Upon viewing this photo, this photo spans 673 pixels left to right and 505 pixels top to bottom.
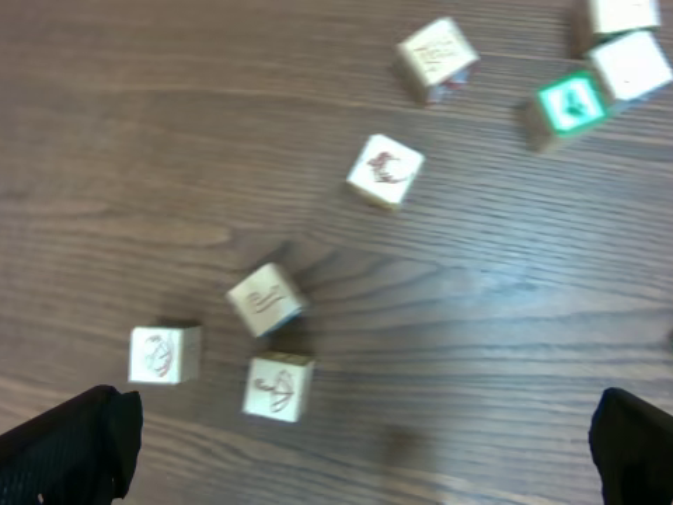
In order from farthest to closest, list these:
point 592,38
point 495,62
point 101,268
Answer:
point 101,268
point 495,62
point 592,38

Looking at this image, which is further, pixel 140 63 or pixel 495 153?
pixel 140 63

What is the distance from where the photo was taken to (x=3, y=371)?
11.86 inches

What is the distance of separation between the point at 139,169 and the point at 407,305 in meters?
0.193

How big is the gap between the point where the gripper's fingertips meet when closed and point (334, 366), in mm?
180

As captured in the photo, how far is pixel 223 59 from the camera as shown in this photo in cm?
29.8

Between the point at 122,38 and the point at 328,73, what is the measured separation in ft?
0.475

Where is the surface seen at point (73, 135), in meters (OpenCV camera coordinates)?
(-0.176, -0.079, 0.309)

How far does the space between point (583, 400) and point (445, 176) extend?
0.150m

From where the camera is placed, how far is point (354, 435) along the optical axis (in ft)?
0.877

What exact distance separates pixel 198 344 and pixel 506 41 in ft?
0.861

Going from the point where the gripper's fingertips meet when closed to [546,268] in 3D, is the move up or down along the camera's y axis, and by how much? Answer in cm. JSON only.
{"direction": "up", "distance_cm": 2.5}

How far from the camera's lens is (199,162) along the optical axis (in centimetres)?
29.4

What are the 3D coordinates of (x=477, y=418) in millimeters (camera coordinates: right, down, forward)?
(81, 95, 258)

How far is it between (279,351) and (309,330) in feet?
0.072

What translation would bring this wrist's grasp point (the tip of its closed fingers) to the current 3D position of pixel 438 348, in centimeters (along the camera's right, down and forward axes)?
(5.8, 2.2, 16.9)

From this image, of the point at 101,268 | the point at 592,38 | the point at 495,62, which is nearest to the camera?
the point at 592,38

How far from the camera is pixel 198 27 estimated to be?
11.89 inches

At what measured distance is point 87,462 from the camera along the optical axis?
80mm

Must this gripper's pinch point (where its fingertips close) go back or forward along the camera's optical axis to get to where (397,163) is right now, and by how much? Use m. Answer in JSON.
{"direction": "forward", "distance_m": 0.150}

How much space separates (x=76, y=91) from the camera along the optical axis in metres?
0.311

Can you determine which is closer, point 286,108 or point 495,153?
point 495,153

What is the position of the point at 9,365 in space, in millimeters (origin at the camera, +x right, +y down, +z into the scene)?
(-214, 74, 301)

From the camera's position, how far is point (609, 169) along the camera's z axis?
10.17 inches

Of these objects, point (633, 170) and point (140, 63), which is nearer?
point (633, 170)

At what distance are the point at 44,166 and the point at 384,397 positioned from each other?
27.0 centimetres

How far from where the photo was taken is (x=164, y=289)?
29.1 centimetres
